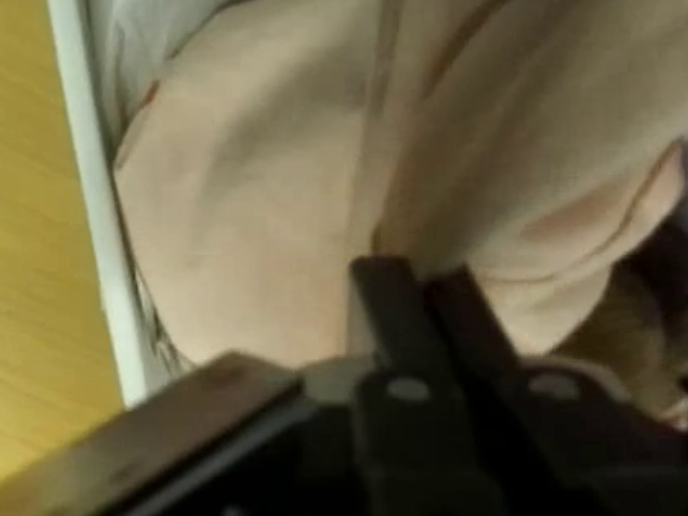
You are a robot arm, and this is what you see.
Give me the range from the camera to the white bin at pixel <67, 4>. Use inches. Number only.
9.1
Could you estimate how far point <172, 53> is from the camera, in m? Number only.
0.255
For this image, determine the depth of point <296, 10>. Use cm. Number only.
24.1
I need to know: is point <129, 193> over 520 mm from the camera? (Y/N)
N
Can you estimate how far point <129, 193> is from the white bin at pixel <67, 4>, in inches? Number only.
1.8
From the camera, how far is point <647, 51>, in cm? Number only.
17.9
